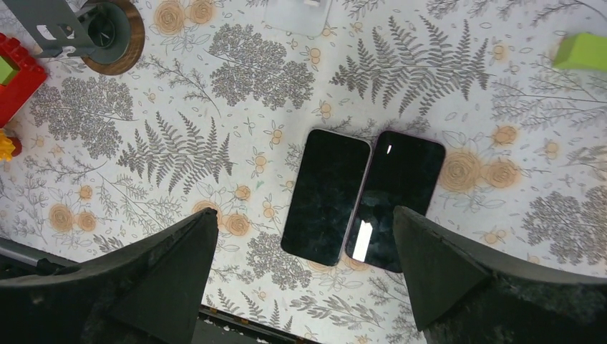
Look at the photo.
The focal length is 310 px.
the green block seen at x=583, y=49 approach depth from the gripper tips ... 17.4 cm
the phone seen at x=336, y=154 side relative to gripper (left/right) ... Right
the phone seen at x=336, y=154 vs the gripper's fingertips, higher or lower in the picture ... Higher
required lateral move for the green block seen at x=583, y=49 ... Right
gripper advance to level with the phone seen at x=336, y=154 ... 14.8 cm
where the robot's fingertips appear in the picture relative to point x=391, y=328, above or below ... Above
